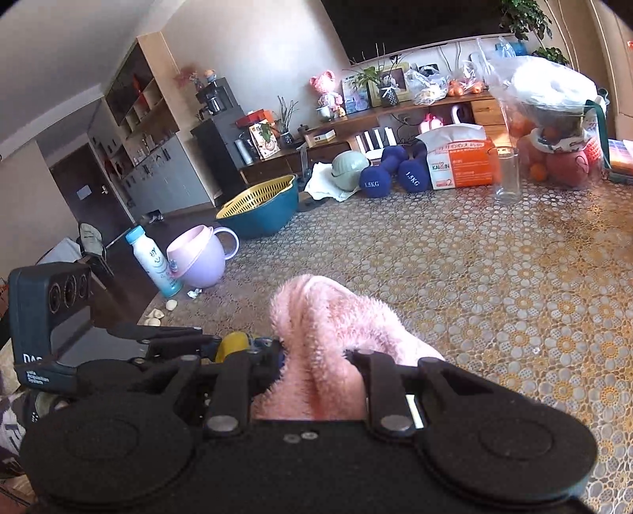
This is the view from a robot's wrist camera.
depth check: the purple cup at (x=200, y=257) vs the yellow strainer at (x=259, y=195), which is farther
It would be the yellow strainer.

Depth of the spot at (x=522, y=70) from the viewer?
Maybe 0.271 meters.

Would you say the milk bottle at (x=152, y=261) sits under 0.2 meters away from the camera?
no

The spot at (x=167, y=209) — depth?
3.803 meters from the camera.

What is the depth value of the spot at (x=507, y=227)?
0.331 meters, roughly.

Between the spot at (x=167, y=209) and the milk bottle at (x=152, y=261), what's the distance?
My estimate is 3.815 meters.

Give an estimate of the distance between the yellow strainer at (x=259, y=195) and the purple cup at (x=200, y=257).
Just about 0.279 meters.

